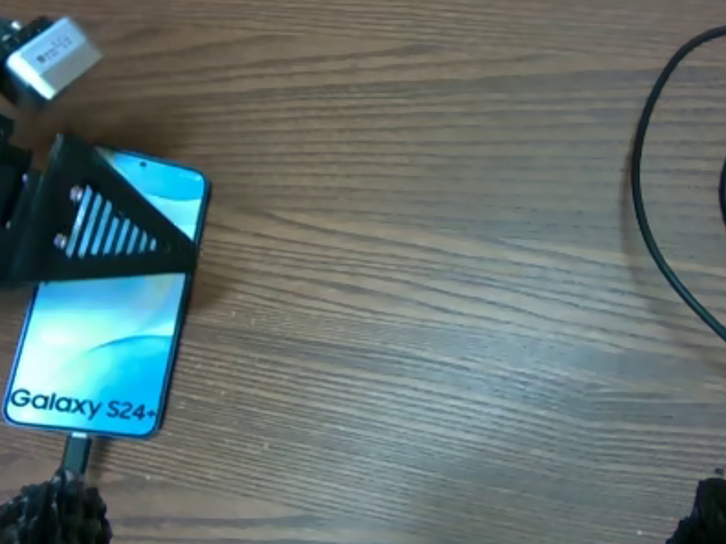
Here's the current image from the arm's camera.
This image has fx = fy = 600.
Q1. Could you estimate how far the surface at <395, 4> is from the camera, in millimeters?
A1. The camera is 383 millimeters from the surface at <395, 4>.

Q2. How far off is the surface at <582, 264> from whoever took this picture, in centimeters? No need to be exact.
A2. Somewhere near 32 centimeters.

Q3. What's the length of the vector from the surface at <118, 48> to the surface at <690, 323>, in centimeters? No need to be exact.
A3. Best guess: 40 centimeters.

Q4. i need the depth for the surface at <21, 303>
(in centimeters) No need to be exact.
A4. That's 38 centimeters.

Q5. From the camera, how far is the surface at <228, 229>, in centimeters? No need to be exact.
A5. Depth: 36 centimeters.

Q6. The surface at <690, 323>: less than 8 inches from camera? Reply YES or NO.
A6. NO.

